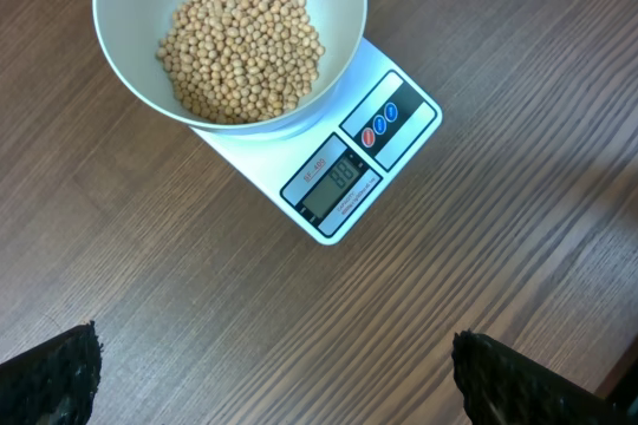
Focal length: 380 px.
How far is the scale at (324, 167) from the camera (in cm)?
31.4
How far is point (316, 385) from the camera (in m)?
0.31
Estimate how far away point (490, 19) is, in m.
0.34
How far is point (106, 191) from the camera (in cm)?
32.2
